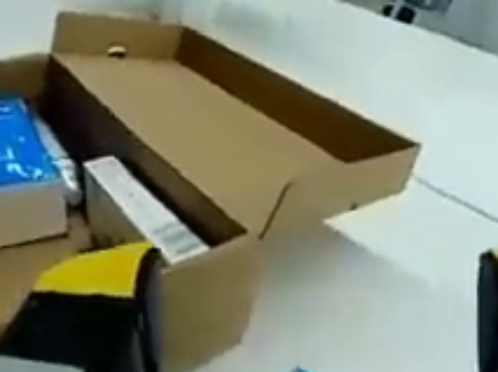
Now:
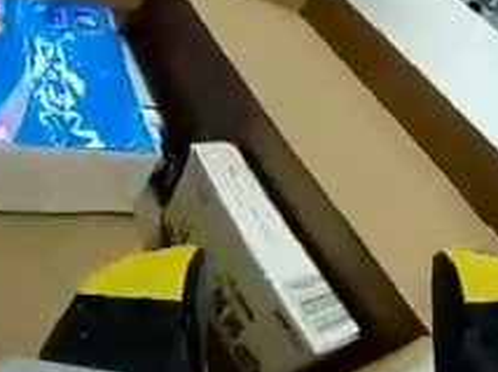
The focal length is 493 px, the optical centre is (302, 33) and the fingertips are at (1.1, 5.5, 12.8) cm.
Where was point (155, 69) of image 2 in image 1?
[64, 133]
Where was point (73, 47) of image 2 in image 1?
out of view
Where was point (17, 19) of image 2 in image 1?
out of view
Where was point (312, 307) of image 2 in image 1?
[170, 240]
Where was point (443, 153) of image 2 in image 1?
[305, 127]
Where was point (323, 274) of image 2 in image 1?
[181, 220]
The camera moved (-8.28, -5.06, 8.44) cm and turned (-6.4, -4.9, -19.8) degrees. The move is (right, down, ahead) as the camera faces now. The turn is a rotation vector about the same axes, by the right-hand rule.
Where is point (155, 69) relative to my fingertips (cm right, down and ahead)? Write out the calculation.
Same point in image 1: (64, 133)
Lens distortion: noticeable, but triangulation still works here
Without the rotation = (64, 133) rotated by (6.4, 4.9, 19.8) degrees = (105, 0)
Shift in y = 0 - 69 = -69 px
Pixels from centre = 0 - 33 = -33 px
Depth = (focal length × move down - pixels from centre × move ahead) / shift = (493 × (-5.06) - (-33) × 8.44) / (-69) = (-2494.58 - (-278.52)) / (-69) = -2216.06 / (-69) = 32.1 cm
Right of the camera ≈ -9.9 cm
Down from the camera ≈ 2.4 cm
Offset = (right, down, depth) - fingertips = (-9.9, 2.4, 32.1) - (1.1, 5.5, 12.8) = (-11.0, -3.1, 19.3) cm
Would the fingertips close on that exact spot? no
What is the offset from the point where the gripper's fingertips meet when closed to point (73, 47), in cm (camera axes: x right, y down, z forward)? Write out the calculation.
Same point in image 1: out of view, so can't triangulate
Depth ≈ 26.2 cm
Right of the camera ≈ -13.2 cm
Down from the camera ≈ 0.8 cm
Offset = (right, down, depth) - fingertips = (-13.2, 0.8, 26.2) - (1.1, 5.5, 12.8) = (-14.3, -4.7, 13.4) cm
Would the fingertips close on that exact spot? no
